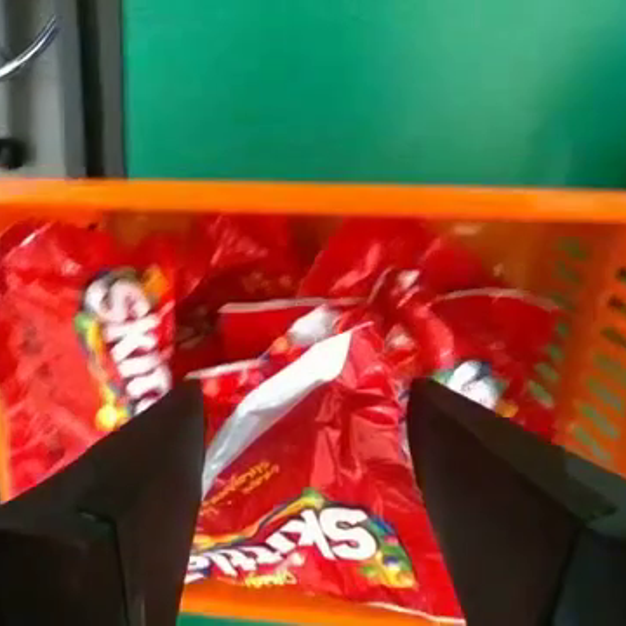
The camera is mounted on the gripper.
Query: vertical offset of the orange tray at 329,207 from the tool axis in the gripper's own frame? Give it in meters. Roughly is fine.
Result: Up: 0.04 metres.
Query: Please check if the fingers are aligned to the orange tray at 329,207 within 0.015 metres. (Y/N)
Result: N.
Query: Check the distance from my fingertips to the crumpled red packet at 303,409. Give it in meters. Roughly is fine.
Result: 0.02 metres.
